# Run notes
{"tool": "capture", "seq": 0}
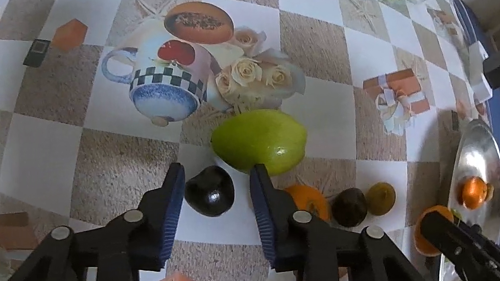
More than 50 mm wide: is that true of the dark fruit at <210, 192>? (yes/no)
No.
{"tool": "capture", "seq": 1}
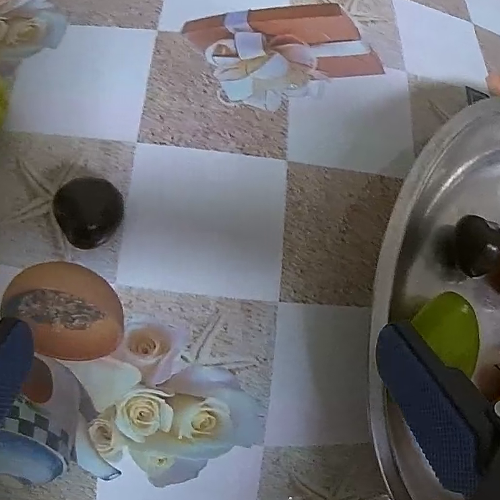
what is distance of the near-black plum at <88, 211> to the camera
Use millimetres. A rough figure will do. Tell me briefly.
Roughly 146 mm from the viewpoint.
